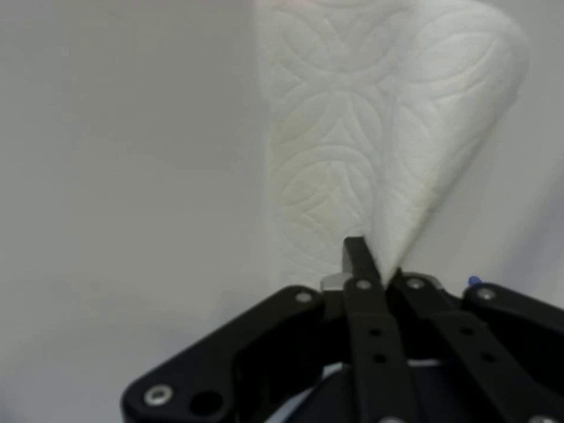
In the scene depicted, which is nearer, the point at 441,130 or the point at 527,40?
the point at 441,130

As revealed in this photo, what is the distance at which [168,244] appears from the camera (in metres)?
0.18

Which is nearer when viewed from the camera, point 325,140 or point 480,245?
point 325,140

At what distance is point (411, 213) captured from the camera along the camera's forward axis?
13.8cm

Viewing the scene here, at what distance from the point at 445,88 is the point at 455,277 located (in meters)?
0.11

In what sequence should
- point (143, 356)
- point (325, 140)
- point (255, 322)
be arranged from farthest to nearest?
point (143, 356) → point (325, 140) → point (255, 322)

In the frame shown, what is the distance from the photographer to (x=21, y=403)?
0.695 ft

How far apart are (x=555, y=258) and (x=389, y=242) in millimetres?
123

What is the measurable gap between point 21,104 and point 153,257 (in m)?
0.07

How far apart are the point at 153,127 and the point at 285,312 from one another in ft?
0.30

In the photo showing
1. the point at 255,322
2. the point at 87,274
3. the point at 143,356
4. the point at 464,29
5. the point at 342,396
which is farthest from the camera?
the point at 143,356

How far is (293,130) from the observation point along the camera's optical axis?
0.535ft

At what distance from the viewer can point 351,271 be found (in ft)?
0.47

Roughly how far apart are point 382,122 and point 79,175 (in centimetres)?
11.5

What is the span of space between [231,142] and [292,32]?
4.6 centimetres

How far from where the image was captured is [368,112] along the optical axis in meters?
0.15

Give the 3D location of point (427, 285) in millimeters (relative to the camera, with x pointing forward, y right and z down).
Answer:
(127, 43, 22)

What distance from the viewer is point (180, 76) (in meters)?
0.16

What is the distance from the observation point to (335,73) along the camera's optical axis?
15.2 cm

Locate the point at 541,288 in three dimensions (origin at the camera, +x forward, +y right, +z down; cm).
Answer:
(21.9, 13.4, 4.0)

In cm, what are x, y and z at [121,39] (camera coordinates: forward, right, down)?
(14.9, -5.5, -5.9)

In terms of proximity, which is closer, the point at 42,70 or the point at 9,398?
the point at 42,70

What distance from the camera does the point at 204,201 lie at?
0.18m
